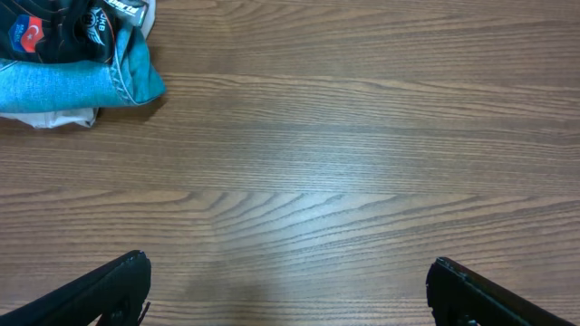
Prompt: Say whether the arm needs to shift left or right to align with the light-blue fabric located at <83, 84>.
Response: left

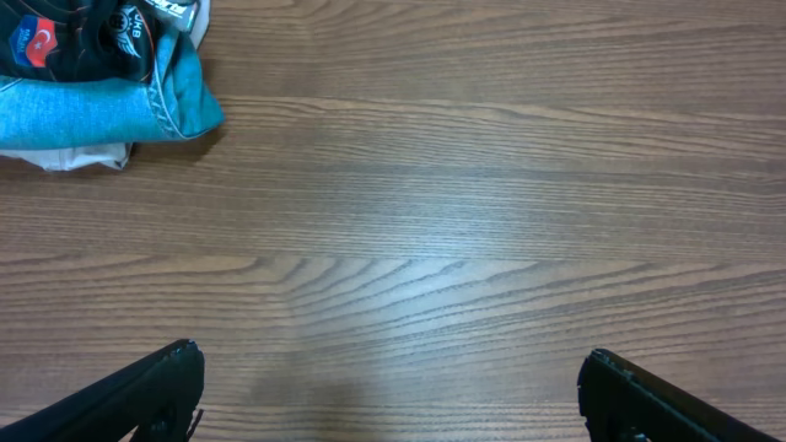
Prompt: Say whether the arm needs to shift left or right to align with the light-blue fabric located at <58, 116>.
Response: left

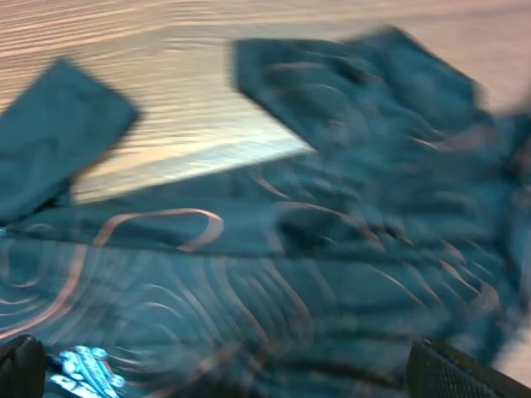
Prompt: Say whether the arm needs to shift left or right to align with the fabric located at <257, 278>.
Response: right

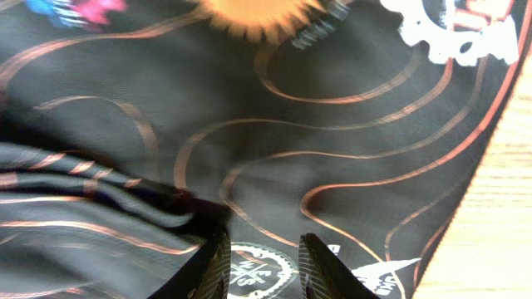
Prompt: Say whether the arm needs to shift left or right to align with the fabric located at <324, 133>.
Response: right

